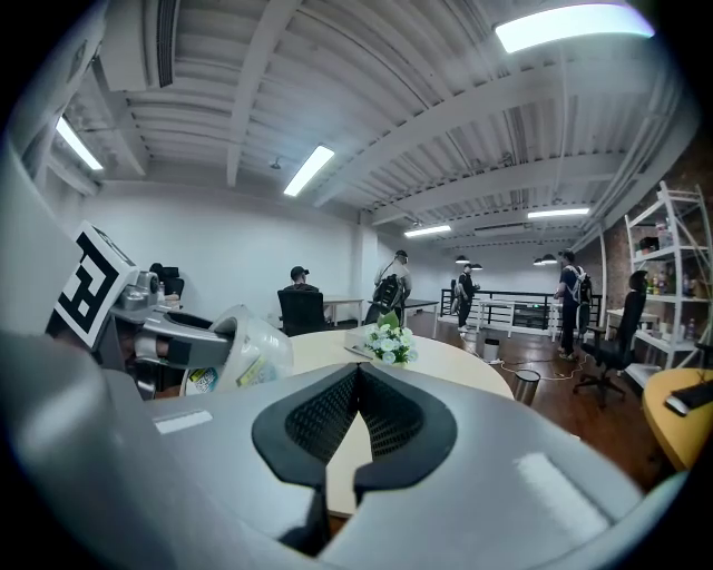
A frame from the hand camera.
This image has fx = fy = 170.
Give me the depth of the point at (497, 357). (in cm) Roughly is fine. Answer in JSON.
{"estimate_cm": 189}
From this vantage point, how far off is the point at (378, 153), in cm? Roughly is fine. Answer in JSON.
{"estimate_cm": 187}
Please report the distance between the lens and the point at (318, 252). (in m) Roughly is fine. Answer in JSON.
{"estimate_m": 3.60}
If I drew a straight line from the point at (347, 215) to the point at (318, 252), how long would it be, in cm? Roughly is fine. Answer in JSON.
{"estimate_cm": 126}
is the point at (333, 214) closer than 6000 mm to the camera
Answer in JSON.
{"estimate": true}
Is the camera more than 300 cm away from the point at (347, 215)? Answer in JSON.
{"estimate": true}
